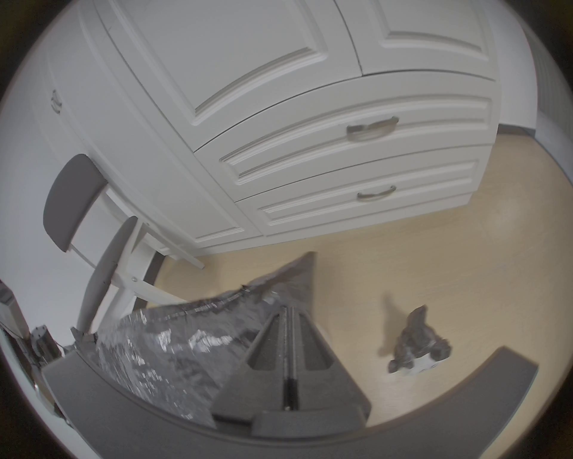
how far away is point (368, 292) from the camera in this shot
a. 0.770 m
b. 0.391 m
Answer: b. 0.391 m
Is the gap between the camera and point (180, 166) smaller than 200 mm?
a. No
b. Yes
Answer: a. No
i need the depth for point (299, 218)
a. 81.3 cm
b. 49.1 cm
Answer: b. 49.1 cm
